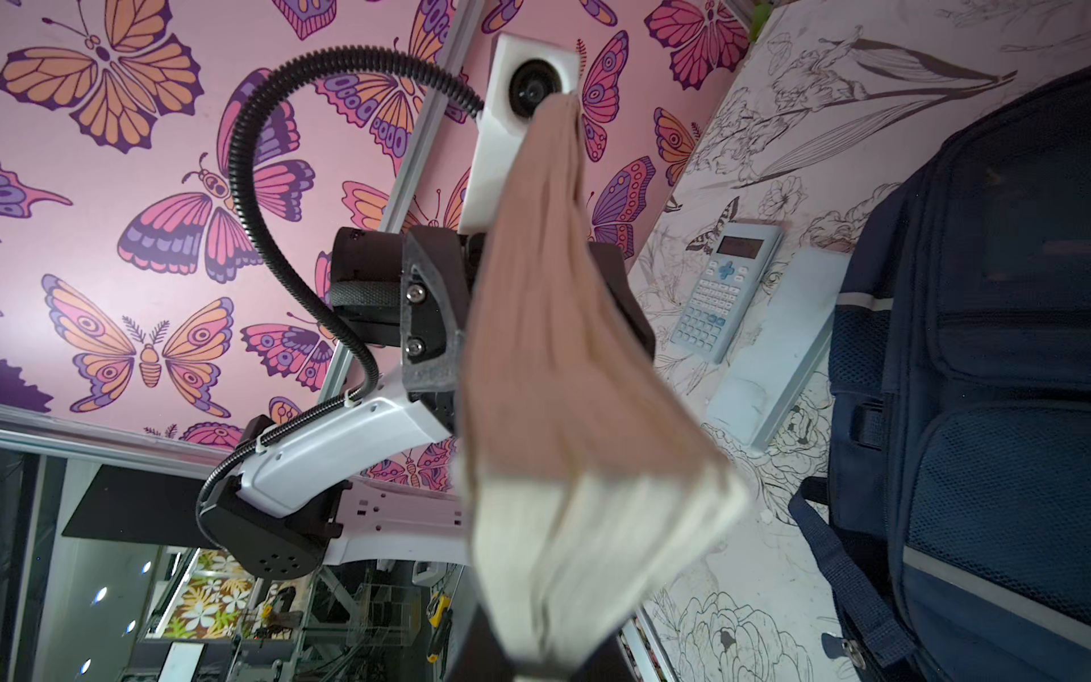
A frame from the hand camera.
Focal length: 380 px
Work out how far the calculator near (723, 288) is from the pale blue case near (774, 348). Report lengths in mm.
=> Roughly 109 millimetres.
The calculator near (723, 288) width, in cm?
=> Somewhere near 7.2 centimetres.
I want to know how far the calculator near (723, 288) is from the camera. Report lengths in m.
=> 0.471 metres.
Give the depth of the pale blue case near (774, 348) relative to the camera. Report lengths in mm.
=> That's 385 millimetres.
